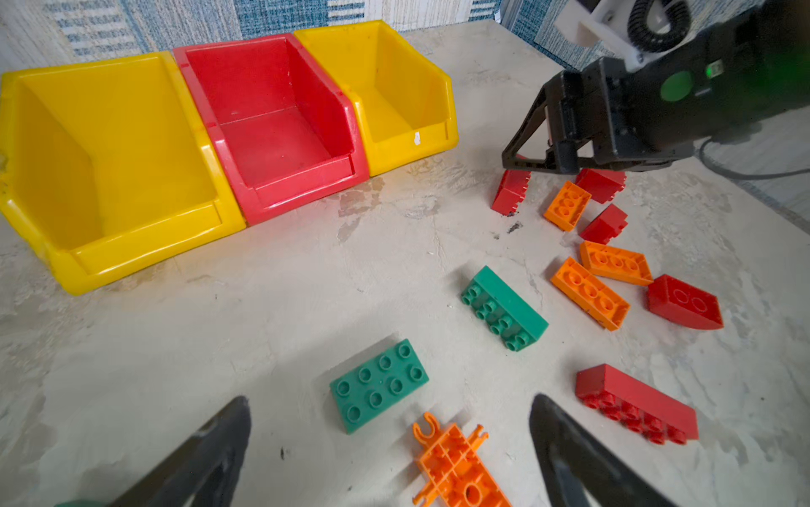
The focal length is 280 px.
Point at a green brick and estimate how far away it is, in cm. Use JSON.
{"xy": [379, 385], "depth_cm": 19.5}
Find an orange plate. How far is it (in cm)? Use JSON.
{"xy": [460, 469], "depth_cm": 17.5}
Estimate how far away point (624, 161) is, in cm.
19.5
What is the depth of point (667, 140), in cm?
18.5
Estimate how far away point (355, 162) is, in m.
0.272
